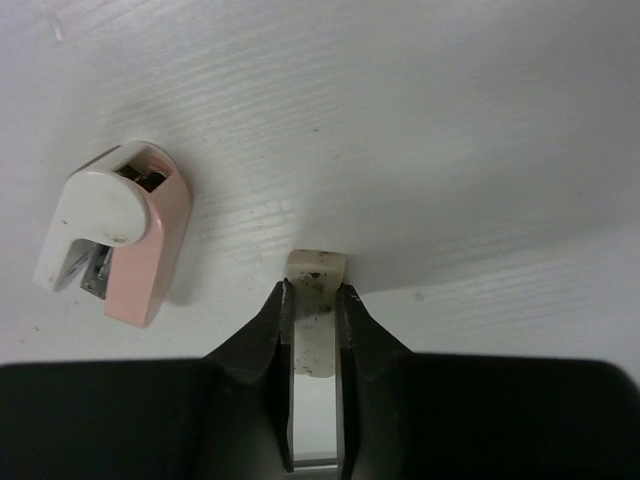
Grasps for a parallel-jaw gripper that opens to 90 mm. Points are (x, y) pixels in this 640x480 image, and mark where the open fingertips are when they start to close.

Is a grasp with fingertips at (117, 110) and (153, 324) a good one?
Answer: Yes

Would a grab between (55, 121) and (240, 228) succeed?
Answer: Yes

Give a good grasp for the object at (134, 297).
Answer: [[55, 183], [209, 269]]

